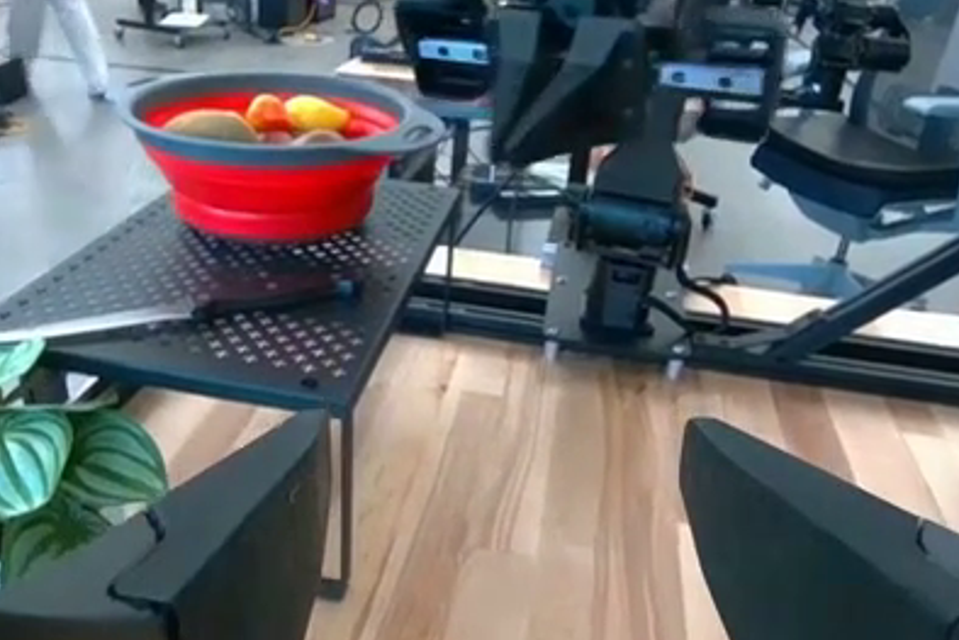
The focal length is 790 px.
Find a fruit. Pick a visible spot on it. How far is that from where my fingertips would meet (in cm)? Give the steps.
Where the fingertips would meet: at (516, 466), depth ≈ 11.0 cm
Fruit: at (310, 113), depth ≈ 58.5 cm
Ahead = object depth - fingertip depth = 58.5 - 11.0 = 47.5 cm
Right of the fingertips ≈ -10.9 cm
Down from the fingertips ≈ -17.9 cm
Total distance = sqrt(ahead^2 + right^2 + down^2) = sqrt(47.5^2 + (-10.9)^2 + (-17.9)^2) = 51.9 cm
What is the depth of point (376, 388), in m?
0.65
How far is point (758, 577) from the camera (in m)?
0.09
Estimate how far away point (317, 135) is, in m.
0.53
